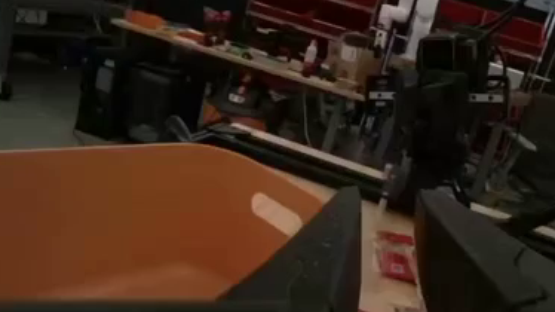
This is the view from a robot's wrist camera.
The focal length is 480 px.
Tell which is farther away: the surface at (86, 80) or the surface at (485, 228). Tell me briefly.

The more distant is the surface at (86, 80).

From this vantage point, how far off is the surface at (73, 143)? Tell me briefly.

Close to 302 cm.

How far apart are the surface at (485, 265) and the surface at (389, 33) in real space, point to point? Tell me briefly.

Just about 250 cm.

